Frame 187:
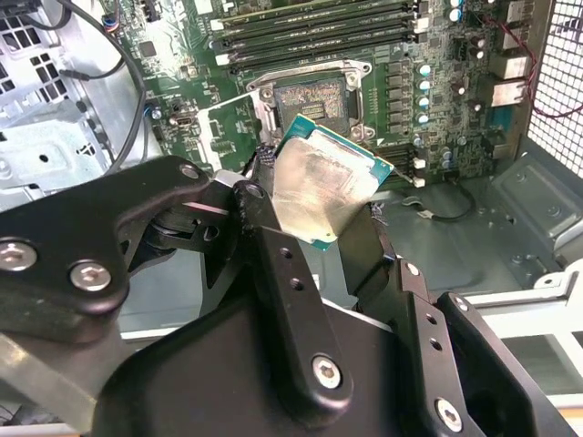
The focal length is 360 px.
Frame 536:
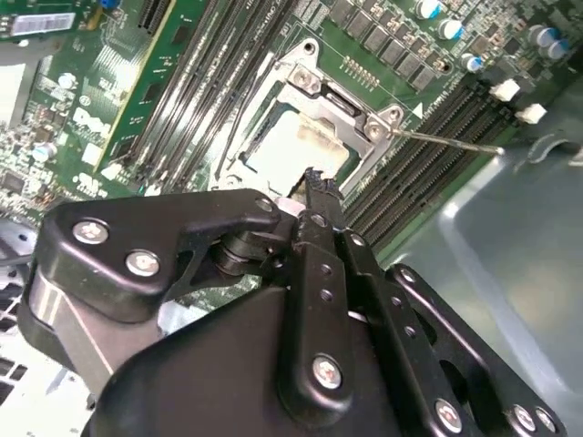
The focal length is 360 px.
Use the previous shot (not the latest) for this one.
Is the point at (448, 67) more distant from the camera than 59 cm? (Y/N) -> N
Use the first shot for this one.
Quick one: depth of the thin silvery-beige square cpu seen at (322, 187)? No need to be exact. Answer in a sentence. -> The distance between the lens and the thin silvery-beige square cpu seen at (322, 187) is 14 cm.
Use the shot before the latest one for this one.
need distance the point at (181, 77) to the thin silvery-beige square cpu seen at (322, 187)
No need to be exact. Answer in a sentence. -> The vector from the point at (181, 77) to the thin silvery-beige square cpu seen at (322, 187) has a length of 21 cm.
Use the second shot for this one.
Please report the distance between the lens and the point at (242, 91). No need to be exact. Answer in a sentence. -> The scene depth at the point at (242, 91) is 18 cm.
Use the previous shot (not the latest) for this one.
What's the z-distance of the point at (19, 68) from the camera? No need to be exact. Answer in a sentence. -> The camera is separated from the point at (19, 68) by 26 cm.
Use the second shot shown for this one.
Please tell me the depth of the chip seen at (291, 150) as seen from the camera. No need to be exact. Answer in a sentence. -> The range from the camera to the chip seen at (291, 150) is 19 cm.
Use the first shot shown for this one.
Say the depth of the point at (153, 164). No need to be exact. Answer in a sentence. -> Seen from the camera, the point at (153, 164) lies at a depth of 10 cm.
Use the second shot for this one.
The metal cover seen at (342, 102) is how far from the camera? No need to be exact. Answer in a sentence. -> The metal cover seen at (342, 102) lies at roughly 18 cm from the camera.
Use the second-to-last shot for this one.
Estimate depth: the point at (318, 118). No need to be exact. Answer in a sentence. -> The picture puts the point at (318, 118) at a depth of 31 cm.
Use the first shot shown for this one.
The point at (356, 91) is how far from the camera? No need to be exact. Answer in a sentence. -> The camera sees the point at (356, 91) at a depth of 30 cm.
